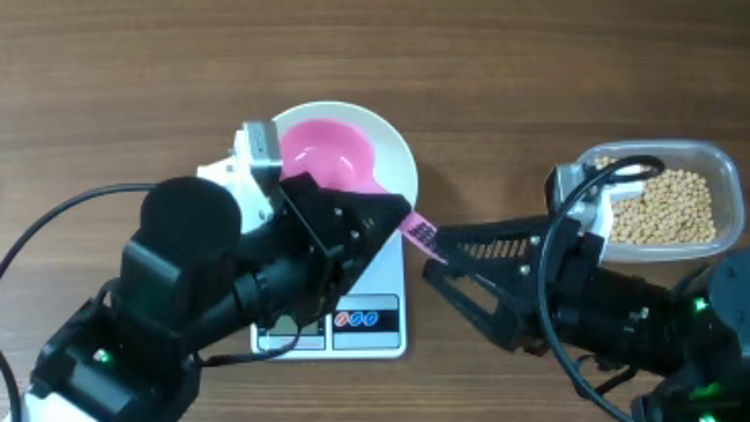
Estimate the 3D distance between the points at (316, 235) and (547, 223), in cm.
14.9
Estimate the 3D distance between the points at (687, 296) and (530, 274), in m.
0.093
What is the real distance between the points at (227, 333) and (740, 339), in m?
0.300
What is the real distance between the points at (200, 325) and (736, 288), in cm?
31.4
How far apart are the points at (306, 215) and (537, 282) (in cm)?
15.0
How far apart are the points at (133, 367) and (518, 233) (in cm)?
26.0
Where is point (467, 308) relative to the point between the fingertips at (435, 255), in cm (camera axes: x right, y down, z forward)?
2.8, 3.7, 2.6
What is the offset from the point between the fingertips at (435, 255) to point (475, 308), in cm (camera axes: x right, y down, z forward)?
3.4, 3.7, 2.6
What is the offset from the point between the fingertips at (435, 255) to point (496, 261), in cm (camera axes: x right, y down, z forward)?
5.0, 0.2, 3.4
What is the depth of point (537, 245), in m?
0.598
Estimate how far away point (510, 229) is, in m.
0.602
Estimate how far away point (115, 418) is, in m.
0.513
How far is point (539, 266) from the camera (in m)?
0.595
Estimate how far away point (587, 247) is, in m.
0.593
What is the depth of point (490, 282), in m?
0.595
